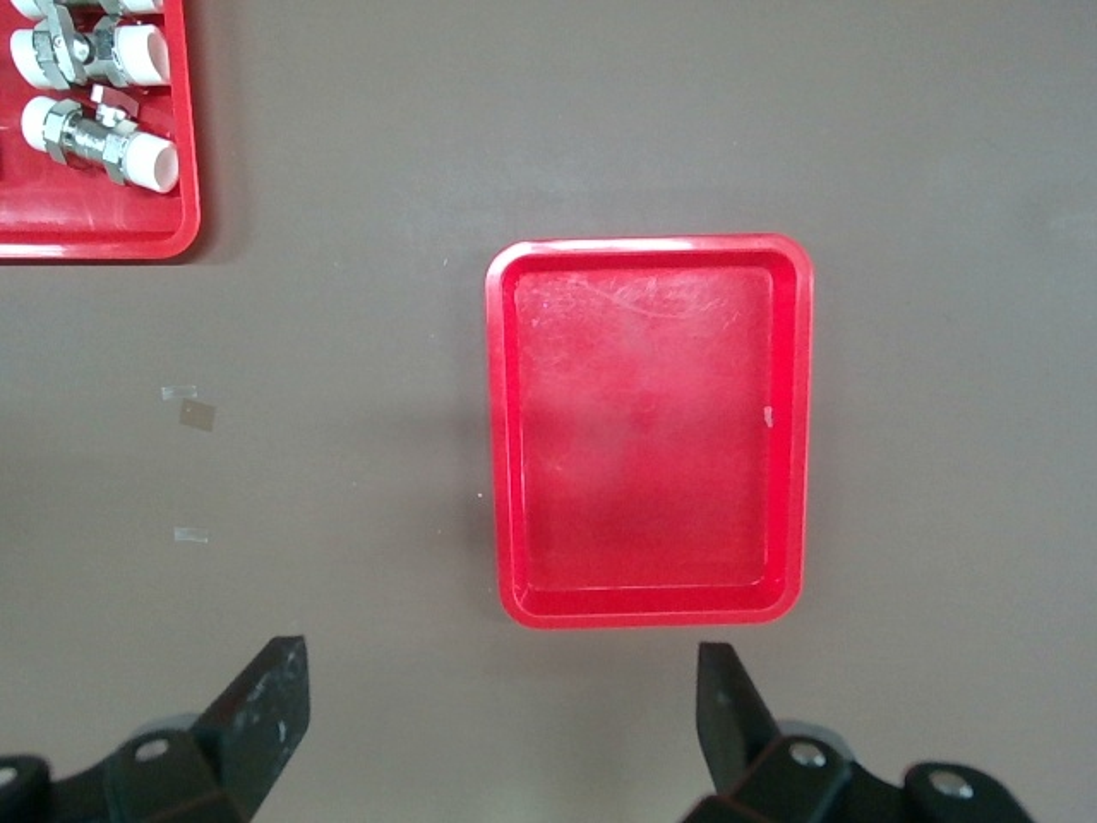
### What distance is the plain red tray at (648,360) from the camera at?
~0.569 m

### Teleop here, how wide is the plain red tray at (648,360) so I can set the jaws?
~0.259 m

